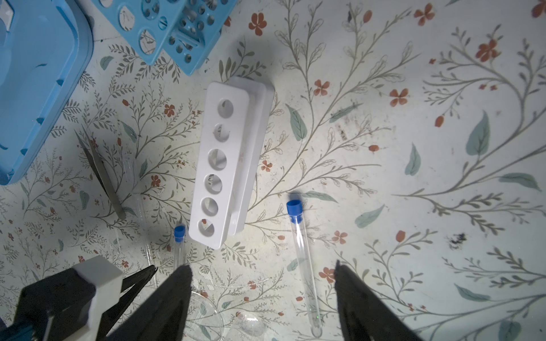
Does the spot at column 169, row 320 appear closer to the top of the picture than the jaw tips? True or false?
False
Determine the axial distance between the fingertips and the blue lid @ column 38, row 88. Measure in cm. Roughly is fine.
22 cm
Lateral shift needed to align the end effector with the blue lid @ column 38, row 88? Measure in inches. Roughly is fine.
Left 12 in
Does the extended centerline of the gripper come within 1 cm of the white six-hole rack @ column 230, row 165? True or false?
False
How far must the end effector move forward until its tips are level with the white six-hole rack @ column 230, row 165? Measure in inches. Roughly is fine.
3 in
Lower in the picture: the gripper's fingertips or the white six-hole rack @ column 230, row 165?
The gripper's fingertips
